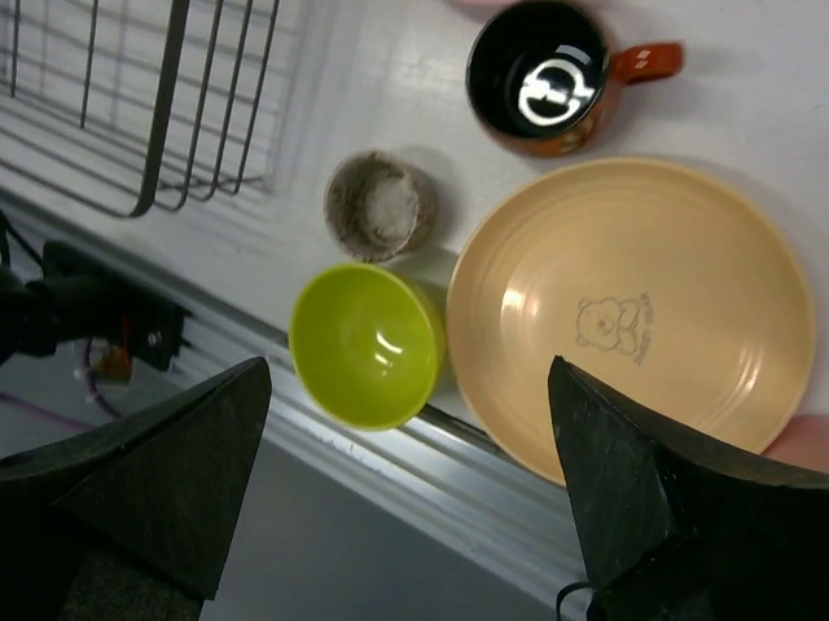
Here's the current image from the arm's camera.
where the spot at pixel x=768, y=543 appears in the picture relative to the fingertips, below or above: below
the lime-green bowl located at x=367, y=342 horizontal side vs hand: left
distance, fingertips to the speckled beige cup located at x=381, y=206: 23.7 centimeters
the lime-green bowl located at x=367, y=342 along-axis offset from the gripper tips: 14.1 centimeters
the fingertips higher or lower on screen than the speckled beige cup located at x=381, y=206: lower
